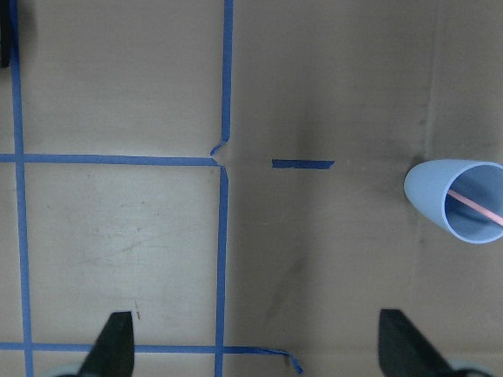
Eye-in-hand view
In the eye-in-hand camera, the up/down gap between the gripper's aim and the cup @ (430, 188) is 1.3 centimetres up.
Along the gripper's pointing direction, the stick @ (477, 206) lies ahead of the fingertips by 25.0 centimetres.
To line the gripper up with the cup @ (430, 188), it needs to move 19.4 centimetres right.
